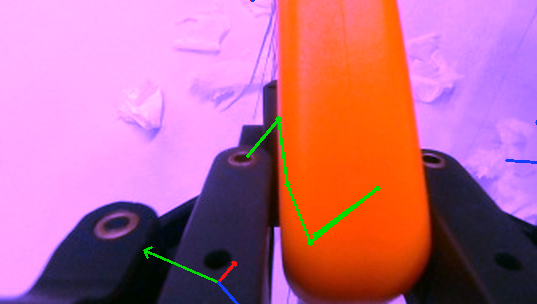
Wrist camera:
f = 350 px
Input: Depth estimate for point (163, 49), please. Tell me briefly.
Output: Looks like 27.5 centimeters.
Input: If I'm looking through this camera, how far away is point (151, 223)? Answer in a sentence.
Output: That's 6.8 centimeters.
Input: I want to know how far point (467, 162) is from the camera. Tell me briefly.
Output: Estimated at 21.8 centimeters.
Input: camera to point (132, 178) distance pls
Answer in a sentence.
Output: Point (132, 178) sits about 22.3 centimeters away.
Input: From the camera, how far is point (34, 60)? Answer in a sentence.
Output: The depth is 27.2 centimeters.
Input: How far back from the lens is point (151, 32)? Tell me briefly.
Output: 28.4 centimeters from the camera.
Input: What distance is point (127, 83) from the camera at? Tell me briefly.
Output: Roughly 25.9 centimeters from the viewpoint.
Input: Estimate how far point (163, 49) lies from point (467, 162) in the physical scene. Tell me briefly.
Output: Roughly 23.5 centimeters.
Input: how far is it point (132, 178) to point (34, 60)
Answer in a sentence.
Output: I get 13.5 centimeters.
